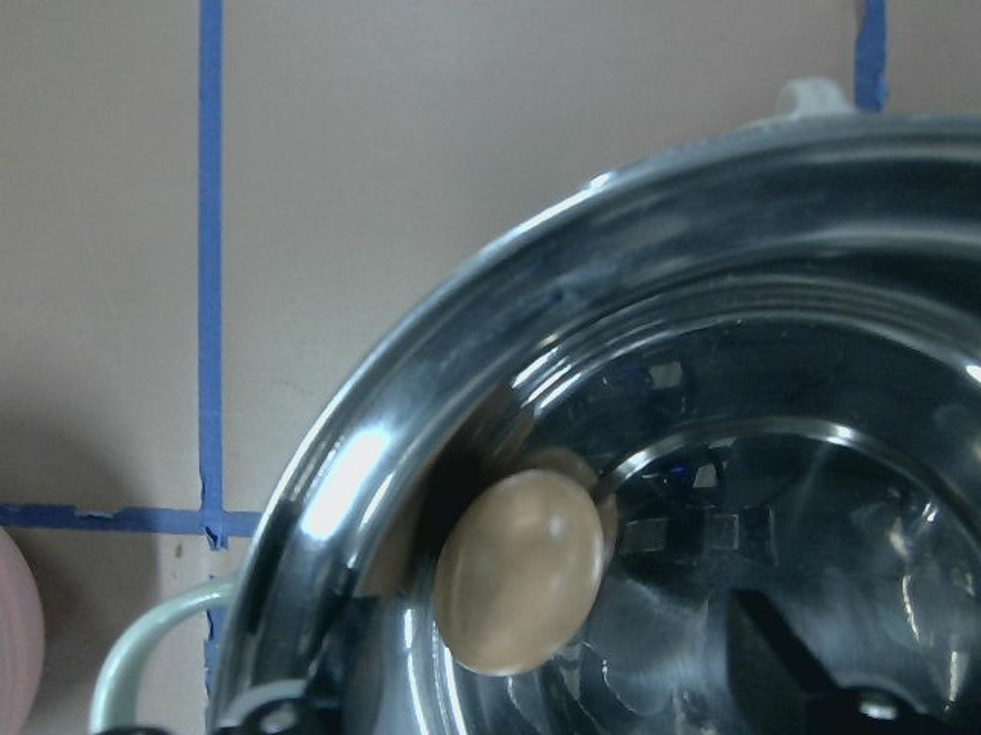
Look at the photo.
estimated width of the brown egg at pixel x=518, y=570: 4.4 cm.
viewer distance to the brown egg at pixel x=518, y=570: 18.9 cm.
